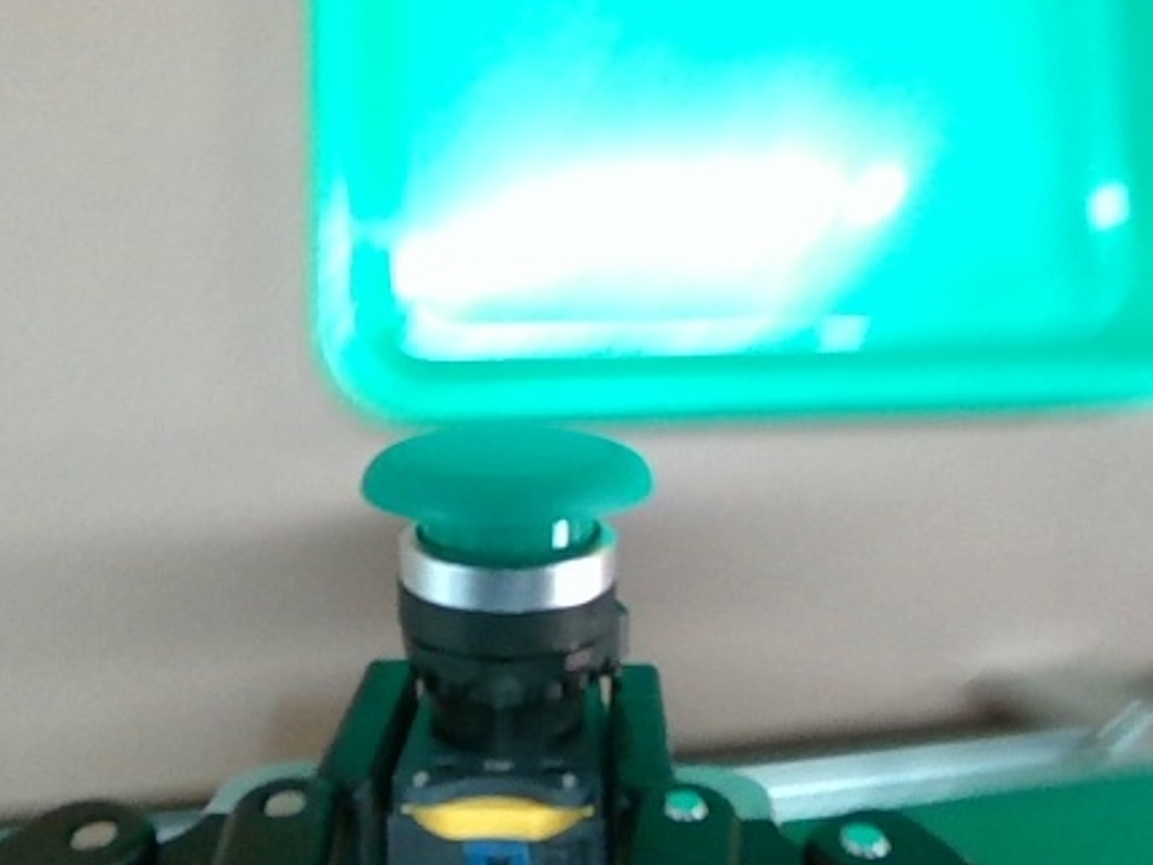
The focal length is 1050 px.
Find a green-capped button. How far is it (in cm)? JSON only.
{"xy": [507, 505], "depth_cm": 13.3}
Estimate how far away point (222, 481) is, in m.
0.296
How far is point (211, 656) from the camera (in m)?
0.294
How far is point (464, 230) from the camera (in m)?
0.302
